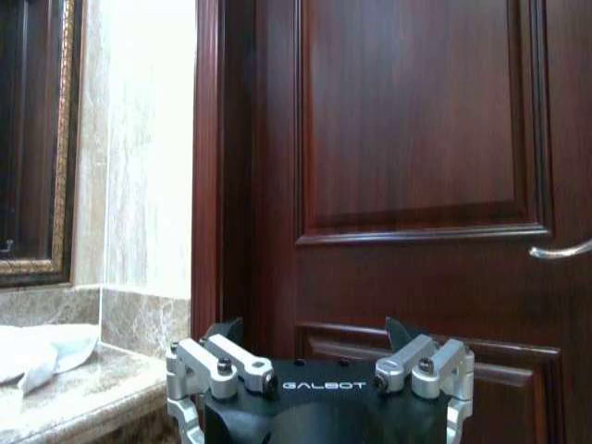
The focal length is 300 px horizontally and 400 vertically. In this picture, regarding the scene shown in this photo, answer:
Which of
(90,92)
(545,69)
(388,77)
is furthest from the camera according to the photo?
(90,92)

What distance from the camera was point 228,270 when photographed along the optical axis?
2.101 feet

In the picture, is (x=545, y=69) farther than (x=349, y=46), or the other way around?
(x=349, y=46)

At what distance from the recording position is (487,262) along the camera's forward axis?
48.1 cm

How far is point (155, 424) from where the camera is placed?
1.896 feet

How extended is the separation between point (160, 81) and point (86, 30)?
0.858 ft

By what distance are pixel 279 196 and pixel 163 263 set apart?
311mm

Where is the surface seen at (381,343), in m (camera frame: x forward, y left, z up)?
(0.551, -0.148, -0.163)

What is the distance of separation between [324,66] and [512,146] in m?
0.376

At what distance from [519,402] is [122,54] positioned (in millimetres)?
1125

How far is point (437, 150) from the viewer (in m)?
0.530

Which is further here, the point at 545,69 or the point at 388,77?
the point at 388,77

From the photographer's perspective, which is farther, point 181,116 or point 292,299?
point 181,116

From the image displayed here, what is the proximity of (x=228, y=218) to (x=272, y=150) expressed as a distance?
16.0cm

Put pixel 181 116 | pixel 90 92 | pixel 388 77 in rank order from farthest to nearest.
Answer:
pixel 90 92 → pixel 181 116 → pixel 388 77

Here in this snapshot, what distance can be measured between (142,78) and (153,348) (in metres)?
0.544

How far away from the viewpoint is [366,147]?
59.5 centimetres

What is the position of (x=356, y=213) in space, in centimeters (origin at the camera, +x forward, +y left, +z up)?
(59.5, -11.0, 1.8)

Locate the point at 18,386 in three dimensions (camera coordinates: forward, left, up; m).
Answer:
(0.526, 0.499, -0.214)

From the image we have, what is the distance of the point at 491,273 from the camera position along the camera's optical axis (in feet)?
1.562

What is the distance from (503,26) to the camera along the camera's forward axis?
49.3 centimetres

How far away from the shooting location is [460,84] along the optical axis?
1.705ft

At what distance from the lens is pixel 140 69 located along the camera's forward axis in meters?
0.835
